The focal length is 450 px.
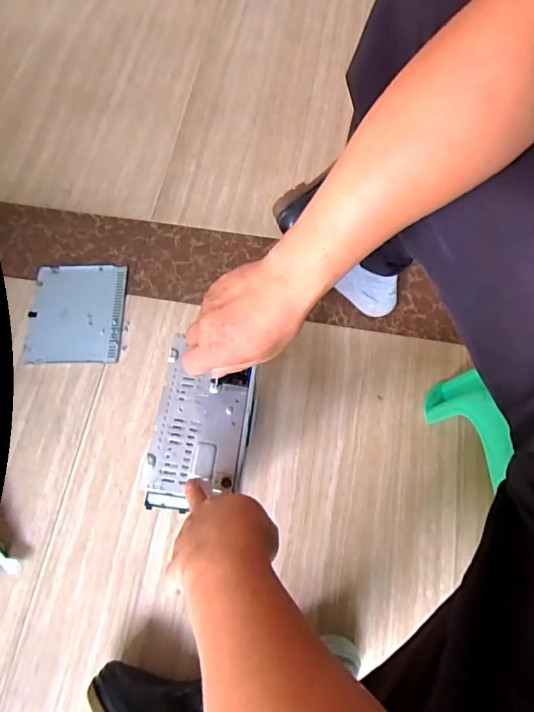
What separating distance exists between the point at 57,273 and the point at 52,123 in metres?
0.35

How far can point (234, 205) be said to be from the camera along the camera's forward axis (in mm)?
838

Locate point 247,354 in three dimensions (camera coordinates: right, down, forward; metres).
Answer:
(-0.016, -0.001, 0.377)

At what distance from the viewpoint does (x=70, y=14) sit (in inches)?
39.53

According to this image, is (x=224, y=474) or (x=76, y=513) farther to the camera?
(x=76, y=513)

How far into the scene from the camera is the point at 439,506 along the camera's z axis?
65.6 centimetres

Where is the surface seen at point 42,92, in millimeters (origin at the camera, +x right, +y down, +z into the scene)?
(-470, -551, 949)

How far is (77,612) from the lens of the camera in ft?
2.06

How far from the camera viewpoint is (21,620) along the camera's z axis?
62.7 centimetres

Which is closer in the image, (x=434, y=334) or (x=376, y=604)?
(x=376, y=604)

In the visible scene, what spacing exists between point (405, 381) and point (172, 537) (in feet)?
1.38

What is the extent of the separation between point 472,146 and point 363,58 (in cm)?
14.5

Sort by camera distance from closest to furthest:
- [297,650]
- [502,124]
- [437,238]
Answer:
1. [297,650]
2. [502,124]
3. [437,238]

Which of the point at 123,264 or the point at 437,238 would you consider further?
the point at 123,264

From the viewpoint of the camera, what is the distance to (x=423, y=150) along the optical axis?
28.9 cm

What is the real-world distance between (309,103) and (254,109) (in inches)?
4.56

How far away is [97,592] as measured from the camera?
0.64 metres

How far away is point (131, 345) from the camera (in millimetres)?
753

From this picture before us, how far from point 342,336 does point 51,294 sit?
0.50 m

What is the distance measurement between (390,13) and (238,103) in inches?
26.05

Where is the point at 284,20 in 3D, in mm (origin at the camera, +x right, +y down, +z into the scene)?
(40, -763, 1033)

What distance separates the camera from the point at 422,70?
281mm

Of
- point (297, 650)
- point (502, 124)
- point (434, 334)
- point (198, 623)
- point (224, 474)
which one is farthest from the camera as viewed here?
point (434, 334)
